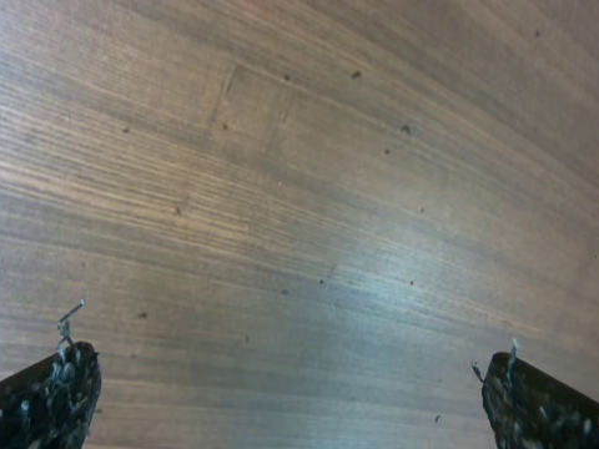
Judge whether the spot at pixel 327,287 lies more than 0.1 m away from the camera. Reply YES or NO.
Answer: YES.
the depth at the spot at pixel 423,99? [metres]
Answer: 0.276 m.
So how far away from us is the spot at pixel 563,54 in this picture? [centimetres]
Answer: 32.7 cm.
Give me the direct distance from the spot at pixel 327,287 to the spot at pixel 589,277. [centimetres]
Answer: 29.5 cm.
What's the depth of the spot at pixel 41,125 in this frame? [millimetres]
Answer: 186 mm.
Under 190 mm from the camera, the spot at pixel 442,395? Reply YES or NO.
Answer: NO.
